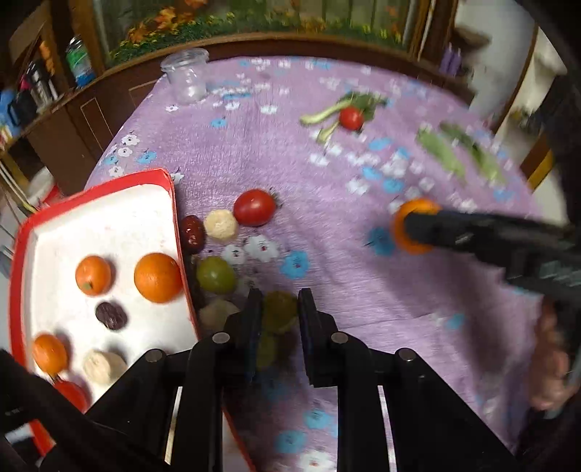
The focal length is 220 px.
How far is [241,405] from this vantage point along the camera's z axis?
11.7cm

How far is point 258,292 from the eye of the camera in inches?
4.57

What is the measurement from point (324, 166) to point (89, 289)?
244mm

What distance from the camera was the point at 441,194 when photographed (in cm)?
21.6

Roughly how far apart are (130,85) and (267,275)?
4.180 ft

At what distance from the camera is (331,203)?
20.0 centimetres

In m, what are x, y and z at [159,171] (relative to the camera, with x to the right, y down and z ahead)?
(-0.107, -0.059, 0.173)

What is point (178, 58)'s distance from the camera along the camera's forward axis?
0.240 meters

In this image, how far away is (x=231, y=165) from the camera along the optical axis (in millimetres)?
221

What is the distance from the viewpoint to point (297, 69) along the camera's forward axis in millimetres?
385

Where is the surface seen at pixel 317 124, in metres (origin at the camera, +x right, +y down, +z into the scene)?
(0.051, -0.150, 0.266)

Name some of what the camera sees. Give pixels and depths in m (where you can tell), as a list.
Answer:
- green grape (279, 312): 0.122 m
- red date (191, 234): 0.162 m
- pale ball (220, 225): 0.165 m
- red tray (171, 203)
- tomato (253, 207): 0.167 m

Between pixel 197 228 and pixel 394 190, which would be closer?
pixel 197 228

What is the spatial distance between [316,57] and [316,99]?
3.070 feet

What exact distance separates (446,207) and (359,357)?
23.1 cm

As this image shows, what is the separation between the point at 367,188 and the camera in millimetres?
212

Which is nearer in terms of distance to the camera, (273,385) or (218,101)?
(273,385)

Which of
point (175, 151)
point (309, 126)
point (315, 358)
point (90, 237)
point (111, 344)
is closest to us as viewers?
point (315, 358)
